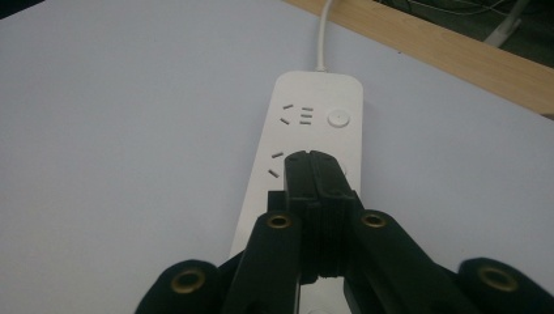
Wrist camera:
whats closer to the camera the surface at (x=457, y=178) or the surface at (x=319, y=183)
Answer: The surface at (x=319, y=183).
whats closer to the camera the surface at (x=252, y=15) or the surface at (x=69, y=200)
Answer: The surface at (x=69, y=200).
whats closer to the camera the surface at (x=510, y=208) or the surface at (x=307, y=245)
Answer: The surface at (x=307, y=245).
Please determine how far apart the surface at (x=69, y=200) and the surface at (x=319, y=183) are. (Unit: inches) Round it.
Answer: 8 inches.
please estimate depth for the surface at (x=80, y=144)
(Unit: inches) Round it.
Answer: 9 inches.
Measure how far the surface at (x=457, y=178) and the surface at (x=80, y=144) are from each other. (Unit: inches) Round it.
Answer: 12 inches.
